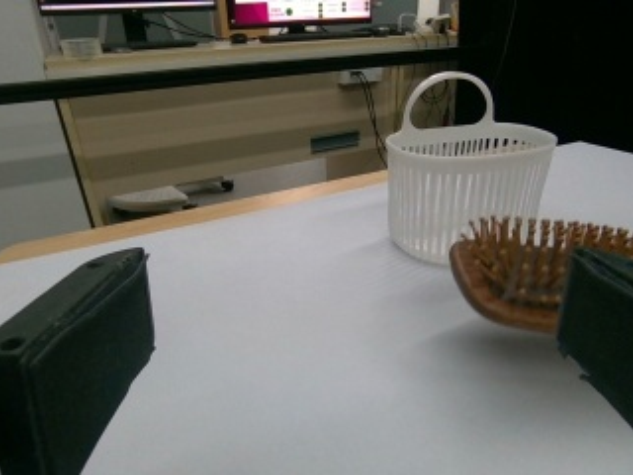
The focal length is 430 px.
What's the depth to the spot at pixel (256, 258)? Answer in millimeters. 373 mm or so.
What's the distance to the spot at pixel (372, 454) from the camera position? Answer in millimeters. Close to 198 mm.
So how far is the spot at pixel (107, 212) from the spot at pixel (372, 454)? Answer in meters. About 1.416 m.
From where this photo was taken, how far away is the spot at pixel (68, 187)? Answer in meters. That's 1.278 m.
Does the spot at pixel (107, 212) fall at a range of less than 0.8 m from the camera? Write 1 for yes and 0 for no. 0
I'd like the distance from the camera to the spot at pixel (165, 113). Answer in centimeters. 135.1 cm from the camera.
